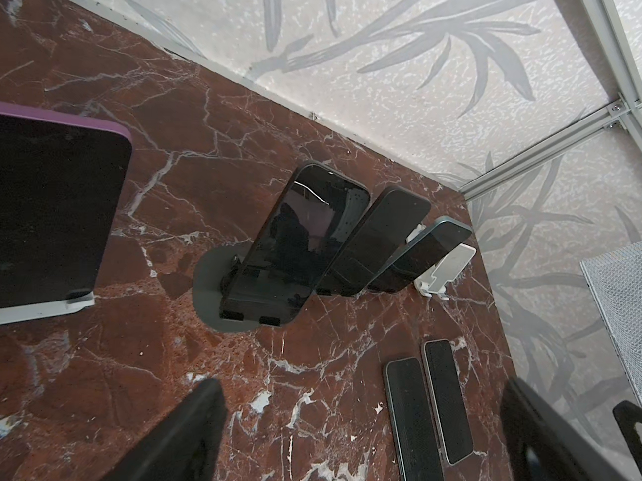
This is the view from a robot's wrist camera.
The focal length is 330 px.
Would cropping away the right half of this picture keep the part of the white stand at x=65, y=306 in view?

yes

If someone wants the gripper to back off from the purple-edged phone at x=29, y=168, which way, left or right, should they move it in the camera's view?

right

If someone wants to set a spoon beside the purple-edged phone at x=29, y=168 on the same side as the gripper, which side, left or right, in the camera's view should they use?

right

